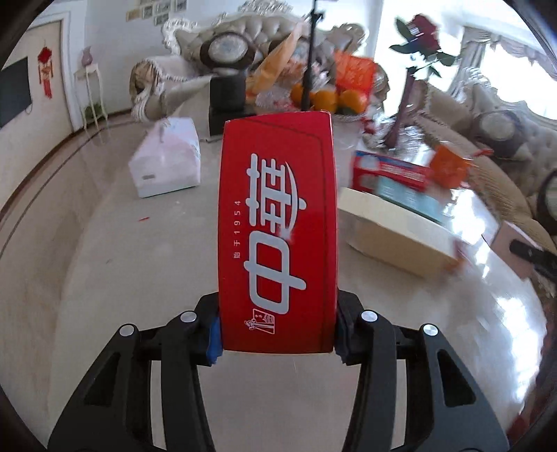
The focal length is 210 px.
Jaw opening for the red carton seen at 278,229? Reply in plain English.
Just about 0.05 m.

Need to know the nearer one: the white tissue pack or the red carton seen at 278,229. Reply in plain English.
The nearer one is the red carton.

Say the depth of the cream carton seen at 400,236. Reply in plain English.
0.16 m, roughly.

